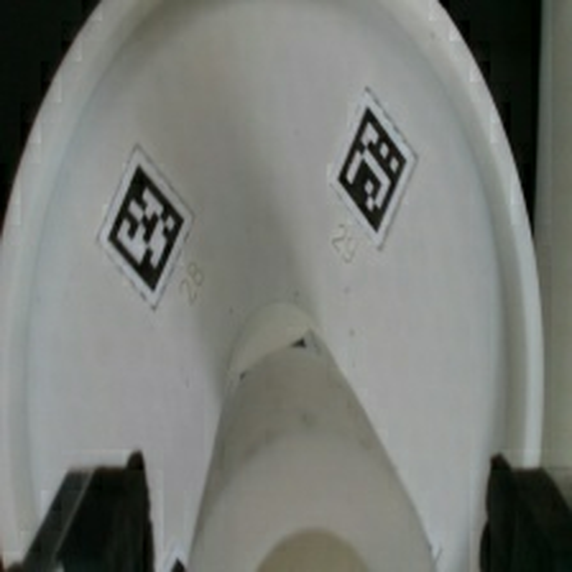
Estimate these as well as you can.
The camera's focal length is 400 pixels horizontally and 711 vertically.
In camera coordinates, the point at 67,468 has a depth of 0.15 m.
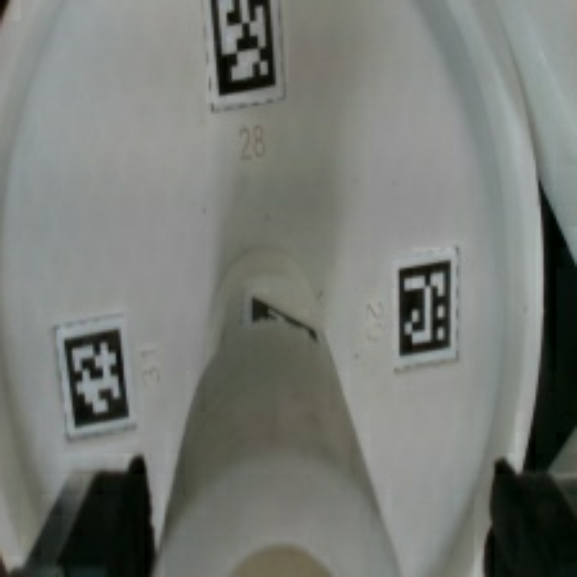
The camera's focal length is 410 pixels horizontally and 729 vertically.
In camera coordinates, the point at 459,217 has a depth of 0.15 m.
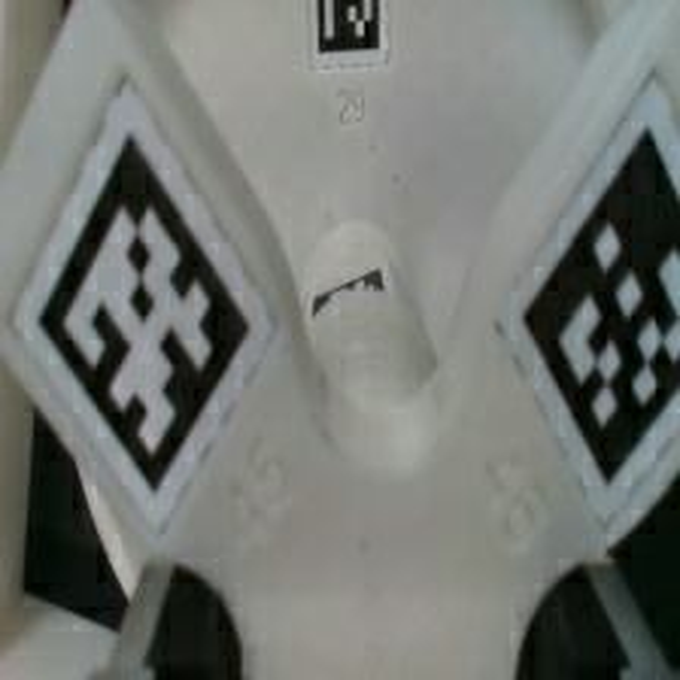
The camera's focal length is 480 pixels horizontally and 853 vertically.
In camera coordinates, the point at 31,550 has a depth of 0.20 m.
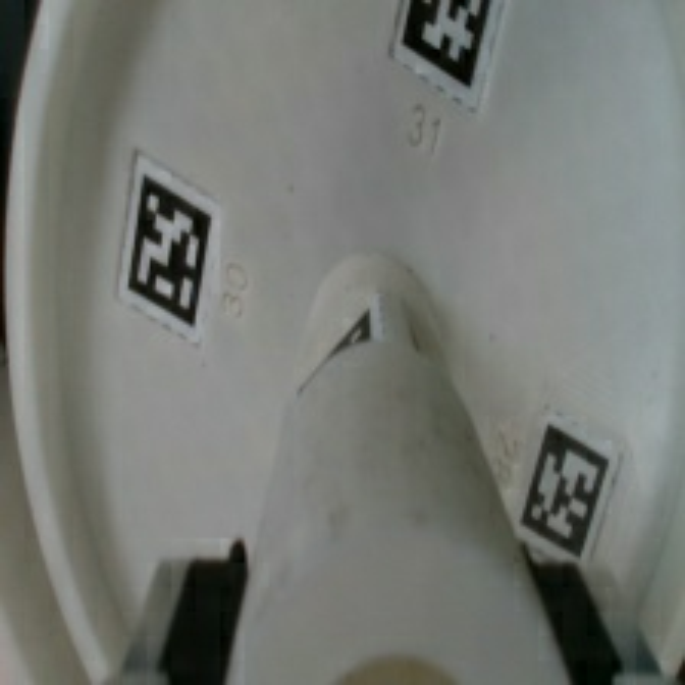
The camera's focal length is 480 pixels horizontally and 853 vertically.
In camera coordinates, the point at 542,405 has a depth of 0.14 m.
